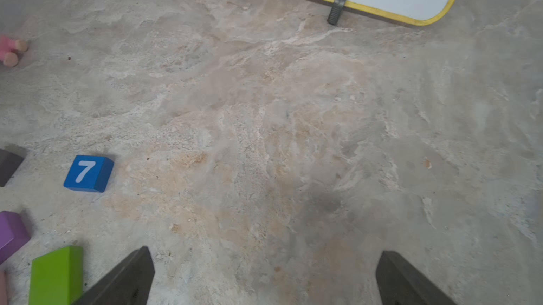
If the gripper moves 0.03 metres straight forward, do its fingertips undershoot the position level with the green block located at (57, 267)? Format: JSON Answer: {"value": true}
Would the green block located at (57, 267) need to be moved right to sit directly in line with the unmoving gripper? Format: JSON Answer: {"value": true}
